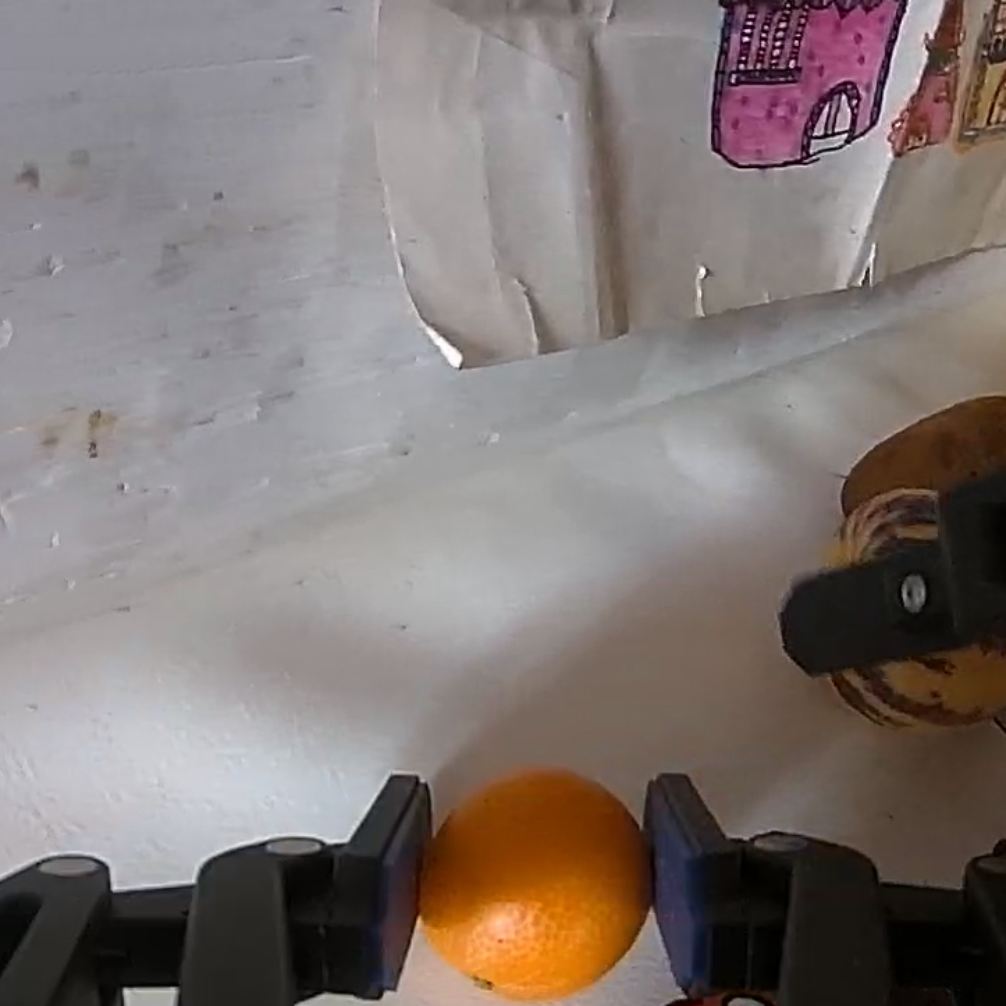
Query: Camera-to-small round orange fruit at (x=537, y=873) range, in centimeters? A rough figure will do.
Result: 13 cm
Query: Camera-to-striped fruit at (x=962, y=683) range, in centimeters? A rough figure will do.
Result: 18 cm
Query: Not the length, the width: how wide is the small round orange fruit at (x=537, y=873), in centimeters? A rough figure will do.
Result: 3 cm
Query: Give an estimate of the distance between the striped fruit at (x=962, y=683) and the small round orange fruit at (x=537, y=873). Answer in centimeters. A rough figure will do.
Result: 10 cm
